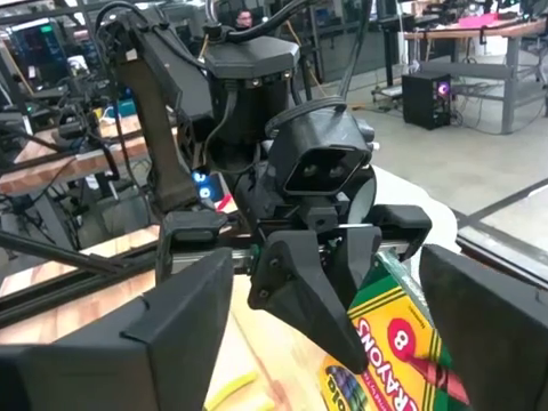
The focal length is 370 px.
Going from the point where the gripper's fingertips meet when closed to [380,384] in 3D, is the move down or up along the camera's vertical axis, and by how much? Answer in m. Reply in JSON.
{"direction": "down", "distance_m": 0.066}

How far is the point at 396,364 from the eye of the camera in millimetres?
163

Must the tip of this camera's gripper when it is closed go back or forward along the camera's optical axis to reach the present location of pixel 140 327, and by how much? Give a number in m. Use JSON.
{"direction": "back", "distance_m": 0.045}

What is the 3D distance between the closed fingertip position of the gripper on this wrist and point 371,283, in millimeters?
80

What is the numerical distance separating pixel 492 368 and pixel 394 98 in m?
4.696

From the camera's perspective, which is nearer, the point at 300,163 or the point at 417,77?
the point at 300,163

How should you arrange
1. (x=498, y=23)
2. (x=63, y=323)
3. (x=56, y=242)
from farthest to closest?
(x=498, y=23) > (x=56, y=242) > (x=63, y=323)

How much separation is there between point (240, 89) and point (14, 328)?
2.030 ft

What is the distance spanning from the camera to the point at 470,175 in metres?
2.570

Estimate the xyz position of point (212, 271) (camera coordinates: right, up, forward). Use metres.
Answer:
(-0.014, -0.015, 0.088)

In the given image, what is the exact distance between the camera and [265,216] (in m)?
0.239

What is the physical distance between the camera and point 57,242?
5.218 feet

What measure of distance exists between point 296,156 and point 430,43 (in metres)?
4.086

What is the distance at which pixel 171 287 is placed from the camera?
7.9cm

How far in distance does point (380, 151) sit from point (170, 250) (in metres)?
3.313

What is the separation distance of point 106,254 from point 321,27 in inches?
197.19

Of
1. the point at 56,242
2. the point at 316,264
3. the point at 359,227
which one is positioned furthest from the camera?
the point at 56,242

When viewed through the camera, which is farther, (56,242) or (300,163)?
(56,242)

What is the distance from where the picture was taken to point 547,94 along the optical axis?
3.163 metres

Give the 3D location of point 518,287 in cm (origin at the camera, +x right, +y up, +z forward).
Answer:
(5.2, -1.7, 7.5)

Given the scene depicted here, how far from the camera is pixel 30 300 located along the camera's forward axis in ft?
2.175

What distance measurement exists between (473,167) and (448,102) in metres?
1.016

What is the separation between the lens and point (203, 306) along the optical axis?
82 millimetres

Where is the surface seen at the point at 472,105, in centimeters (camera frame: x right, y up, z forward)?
(188.8, 95.3, 339.7)

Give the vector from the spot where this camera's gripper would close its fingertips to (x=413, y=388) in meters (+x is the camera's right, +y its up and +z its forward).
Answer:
(0.041, -0.060, 0.044)

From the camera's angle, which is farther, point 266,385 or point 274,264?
point 266,385

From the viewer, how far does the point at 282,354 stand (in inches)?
18.44
